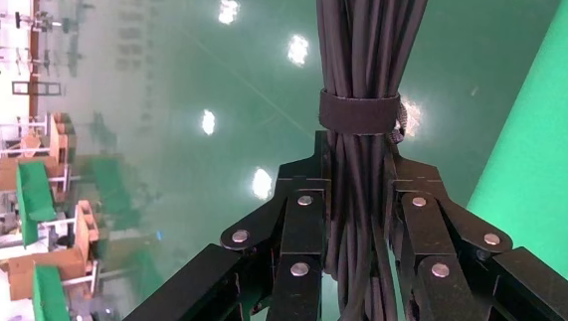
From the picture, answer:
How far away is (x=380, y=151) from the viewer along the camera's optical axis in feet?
0.452

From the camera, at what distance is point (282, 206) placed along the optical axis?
125mm

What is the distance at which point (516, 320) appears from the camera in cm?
9.4

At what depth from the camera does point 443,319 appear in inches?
3.15

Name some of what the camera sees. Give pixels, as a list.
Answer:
- data cable (361,44)

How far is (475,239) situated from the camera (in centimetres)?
10.6

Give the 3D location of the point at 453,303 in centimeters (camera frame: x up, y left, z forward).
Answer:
(-2.8, -3.3, 8.3)

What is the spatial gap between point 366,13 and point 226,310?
0.088 meters

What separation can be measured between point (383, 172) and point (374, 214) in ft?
0.047

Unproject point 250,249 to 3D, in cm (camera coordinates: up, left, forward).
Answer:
(-2.2, 0.8, 10.8)

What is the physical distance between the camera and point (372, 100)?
13.0 cm

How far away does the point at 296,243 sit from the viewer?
10.5cm

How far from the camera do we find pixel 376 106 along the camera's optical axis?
0.130 meters
